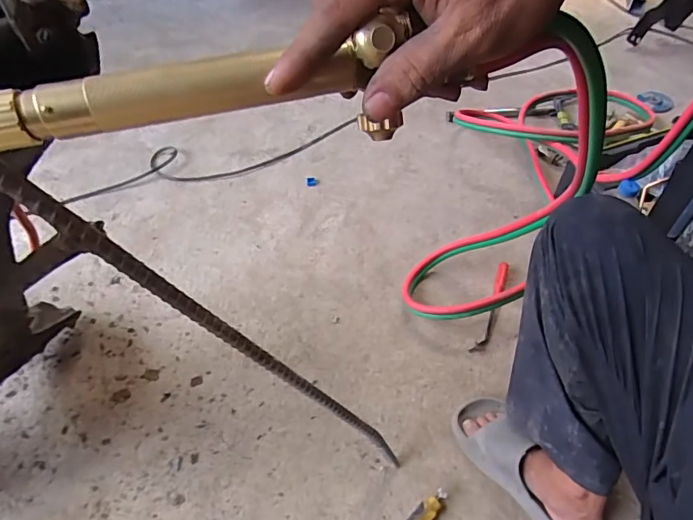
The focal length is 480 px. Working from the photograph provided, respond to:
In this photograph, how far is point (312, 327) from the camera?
36.89 inches

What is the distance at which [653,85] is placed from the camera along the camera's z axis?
1370 millimetres

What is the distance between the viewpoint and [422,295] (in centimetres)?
96.5

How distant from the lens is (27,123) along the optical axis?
243mm

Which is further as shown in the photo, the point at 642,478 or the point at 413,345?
the point at 413,345

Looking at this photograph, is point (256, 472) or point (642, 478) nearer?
point (642, 478)

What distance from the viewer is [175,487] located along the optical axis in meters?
0.78

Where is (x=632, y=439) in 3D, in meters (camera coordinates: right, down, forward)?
(0.330, 0.208, 0.510)

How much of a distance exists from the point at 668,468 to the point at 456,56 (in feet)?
1.49

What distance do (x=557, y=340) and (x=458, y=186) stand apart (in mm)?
644

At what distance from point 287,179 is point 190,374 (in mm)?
504

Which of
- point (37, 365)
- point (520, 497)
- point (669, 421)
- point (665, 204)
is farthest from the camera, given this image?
point (37, 365)

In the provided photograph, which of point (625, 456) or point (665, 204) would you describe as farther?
point (665, 204)

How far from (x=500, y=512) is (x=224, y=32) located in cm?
152.3

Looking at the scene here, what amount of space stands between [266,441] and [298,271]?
0.35 m

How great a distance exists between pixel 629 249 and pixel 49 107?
0.52 meters

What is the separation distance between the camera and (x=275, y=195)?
1.16 meters

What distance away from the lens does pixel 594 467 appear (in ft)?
1.96

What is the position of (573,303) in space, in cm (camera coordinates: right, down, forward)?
(27.0, 5.1, 53.7)

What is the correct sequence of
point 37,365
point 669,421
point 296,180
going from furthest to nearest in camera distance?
point 296,180 > point 37,365 > point 669,421

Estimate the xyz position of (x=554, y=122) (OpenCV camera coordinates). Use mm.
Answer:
(596, -393, 1308)

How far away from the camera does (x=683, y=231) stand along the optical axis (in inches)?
28.97

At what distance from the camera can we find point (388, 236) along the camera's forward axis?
1060mm
